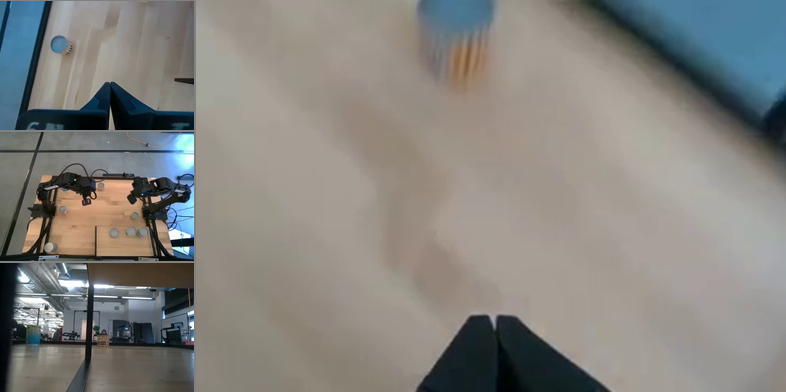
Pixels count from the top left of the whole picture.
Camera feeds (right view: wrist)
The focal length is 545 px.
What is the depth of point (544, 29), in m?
0.490
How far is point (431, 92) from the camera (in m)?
0.475
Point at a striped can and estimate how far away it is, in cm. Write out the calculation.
Location: (458, 24)
Opposite edges: (417, 15), (488, 33)
Size in pixels = √((488 − 417)² + (33 − 15)²) = 73 px
Physical size ≈ 5.9 cm
Depth = focal length × physical size ÷ size in pixels = 545 × 5.9 ÷ 73 = 44.0 cm
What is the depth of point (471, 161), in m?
0.460
